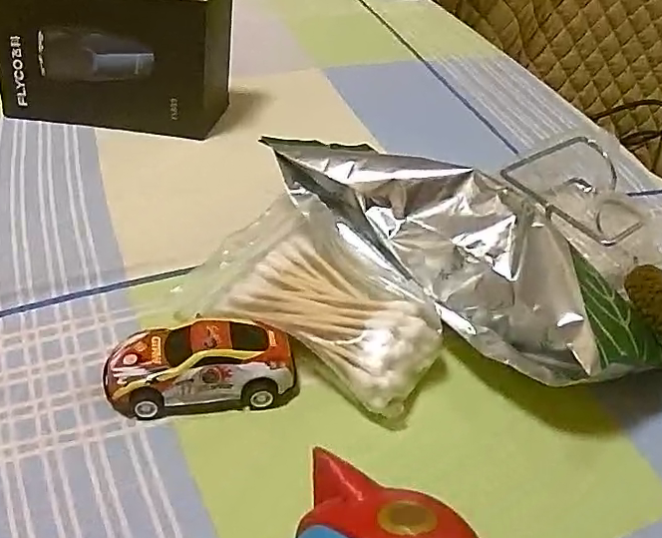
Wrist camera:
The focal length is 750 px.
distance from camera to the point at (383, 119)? 41.7 centimetres.
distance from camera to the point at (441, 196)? 28.8 centimetres.
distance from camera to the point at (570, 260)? 26.0 centimetres.
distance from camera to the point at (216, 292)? 26.8 centimetres.
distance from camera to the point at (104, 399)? 24.2 centimetres.
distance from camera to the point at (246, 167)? 36.4 centimetres.
